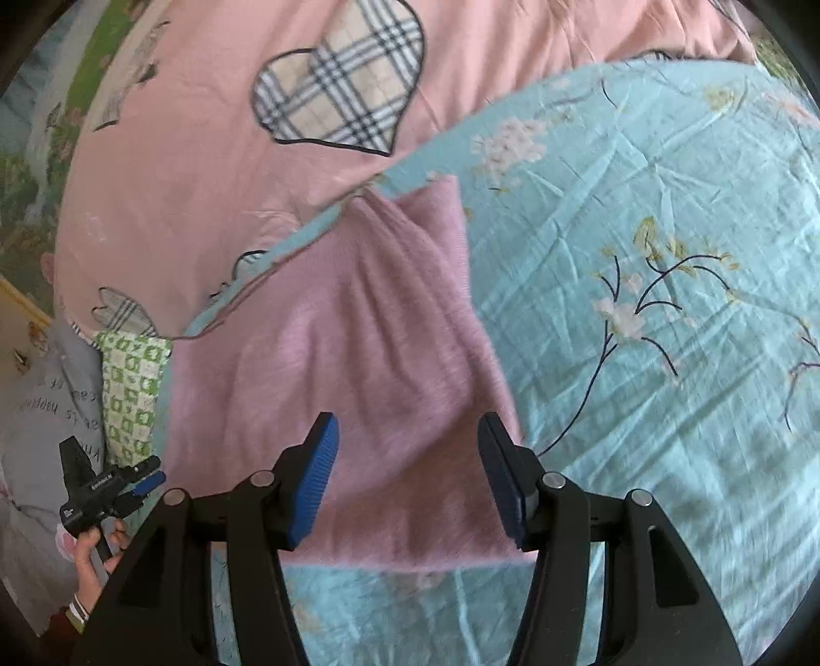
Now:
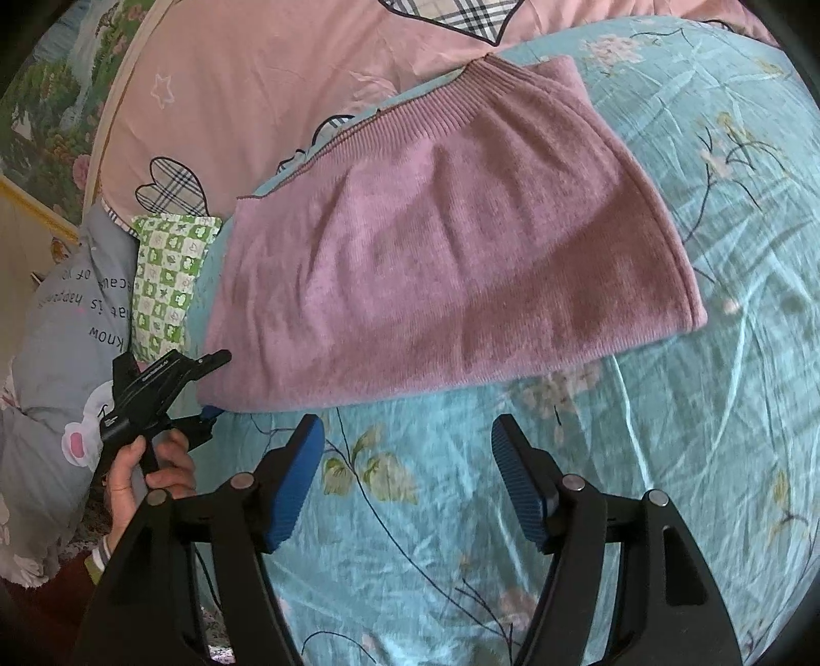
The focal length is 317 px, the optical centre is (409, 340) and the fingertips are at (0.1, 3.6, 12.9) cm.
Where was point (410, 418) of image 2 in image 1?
[311, 579]
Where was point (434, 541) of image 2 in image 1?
[339, 664]
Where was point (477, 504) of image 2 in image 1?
[362, 648]
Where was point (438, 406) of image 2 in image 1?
[328, 574]
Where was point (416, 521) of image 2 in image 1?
[325, 649]
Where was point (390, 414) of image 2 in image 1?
[297, 575]
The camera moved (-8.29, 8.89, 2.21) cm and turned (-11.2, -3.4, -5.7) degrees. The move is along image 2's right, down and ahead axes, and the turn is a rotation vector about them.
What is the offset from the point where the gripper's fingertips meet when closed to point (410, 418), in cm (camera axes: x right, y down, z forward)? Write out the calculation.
Match in image 1: (311, 579)
Lens distortion: too large to triangulate
Depth ≈ 20.5 cm
Right of the camera ≈ 0.1 cm
Down from the camera ≈ 5.2 cm
Offset = (right, down, depth) - fingertips = (0.1, 5.2, 20.5) - (0.1, 3.6, 12.9) = (0.0, 1.6, 7.6) cm
Between the fingers? no
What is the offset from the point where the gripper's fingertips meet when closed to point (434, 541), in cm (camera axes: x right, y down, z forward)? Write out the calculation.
Match in image 1: (339, 664)
Lens distortion: too large to triangulate
Depth ≈ 16.5 cm
Right of the camera ≈ 1.6 cm
Down from the camera ≈ 12.3 cm
Offset = (right, down, depth) - fingertips = (1.6, 12.3, 16.5) - (0.1, 3.6, 12.9) = (1.5, 8.7, 3.6) cm
Between the fingers? no
